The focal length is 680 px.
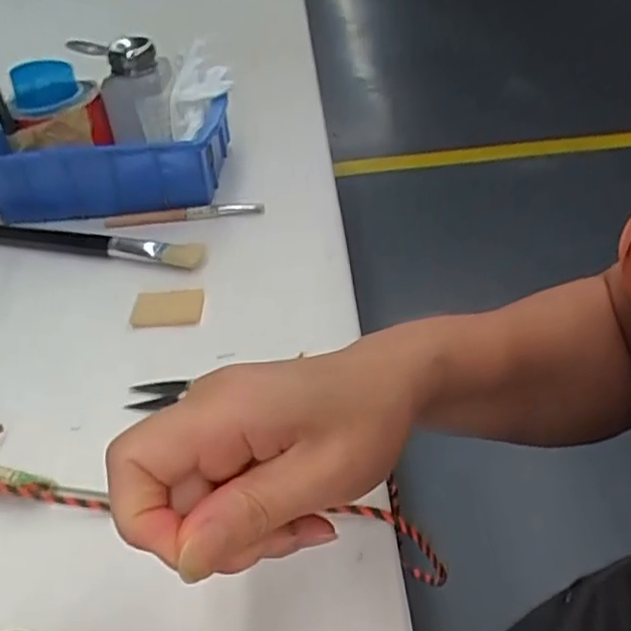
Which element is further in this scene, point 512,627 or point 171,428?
point 512,627

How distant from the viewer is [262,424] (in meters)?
0.214

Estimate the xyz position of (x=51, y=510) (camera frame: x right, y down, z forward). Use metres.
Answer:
(-0.132, 0.097, 0.338)

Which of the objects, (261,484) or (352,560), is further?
(352,560)

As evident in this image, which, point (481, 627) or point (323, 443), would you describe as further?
point (481, 627)

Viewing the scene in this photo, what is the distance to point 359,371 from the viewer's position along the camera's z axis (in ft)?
0.788

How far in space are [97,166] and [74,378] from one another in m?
0.171

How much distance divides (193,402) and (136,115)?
417mm

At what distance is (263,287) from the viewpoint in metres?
0.605

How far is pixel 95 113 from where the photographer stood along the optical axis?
0.571 m

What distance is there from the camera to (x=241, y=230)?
0.551 m

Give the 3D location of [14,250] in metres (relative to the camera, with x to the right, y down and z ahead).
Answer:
(-0.243, -0.053, 0.548)

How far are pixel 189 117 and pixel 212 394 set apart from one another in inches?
16.05

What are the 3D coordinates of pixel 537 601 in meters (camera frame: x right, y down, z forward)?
(0.162, 0.209, 0.495)

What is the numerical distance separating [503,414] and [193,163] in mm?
329

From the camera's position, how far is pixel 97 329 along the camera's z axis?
53.4cm

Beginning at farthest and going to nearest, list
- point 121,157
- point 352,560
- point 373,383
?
point 121,157 → point 352,560 → point 373,383

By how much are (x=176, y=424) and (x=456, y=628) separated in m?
0.383

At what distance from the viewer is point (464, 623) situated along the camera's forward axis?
500mm

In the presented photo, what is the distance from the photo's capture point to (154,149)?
52.2cm

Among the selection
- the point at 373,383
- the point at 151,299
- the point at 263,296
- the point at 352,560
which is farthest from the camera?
the point at 263,296

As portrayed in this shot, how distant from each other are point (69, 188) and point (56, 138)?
5.7cm

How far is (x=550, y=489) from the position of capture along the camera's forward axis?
0.480 m
